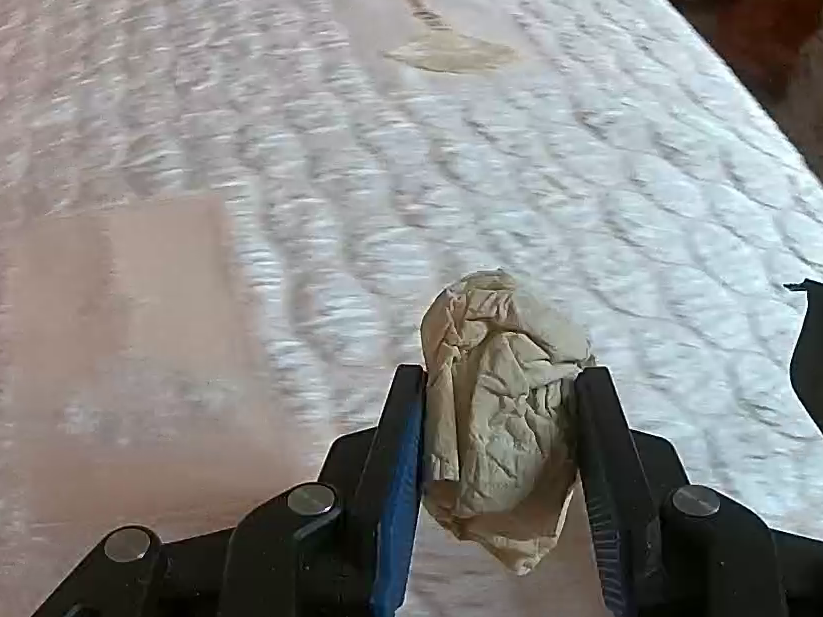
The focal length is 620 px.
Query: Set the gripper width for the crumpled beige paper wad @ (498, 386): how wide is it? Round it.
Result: 1 inch
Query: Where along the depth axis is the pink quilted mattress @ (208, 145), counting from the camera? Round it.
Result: 10 inches
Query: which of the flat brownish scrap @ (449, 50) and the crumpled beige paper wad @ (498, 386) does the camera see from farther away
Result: the flat brownish scrap
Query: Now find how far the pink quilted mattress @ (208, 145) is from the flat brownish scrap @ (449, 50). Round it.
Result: 6 inches
